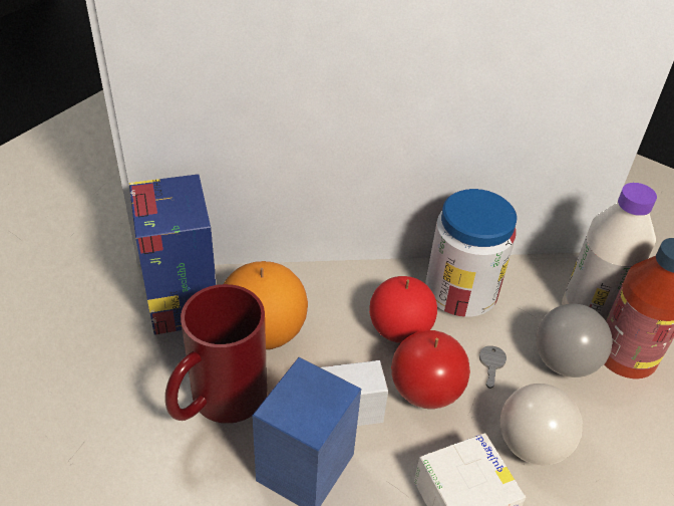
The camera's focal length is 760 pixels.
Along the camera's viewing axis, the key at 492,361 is 28 in out.
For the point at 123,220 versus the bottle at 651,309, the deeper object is the point at 123,220.
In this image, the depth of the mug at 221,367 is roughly 24 in.
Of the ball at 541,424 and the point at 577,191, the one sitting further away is the point at 577,191.
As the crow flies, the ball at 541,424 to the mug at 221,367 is 10 in.
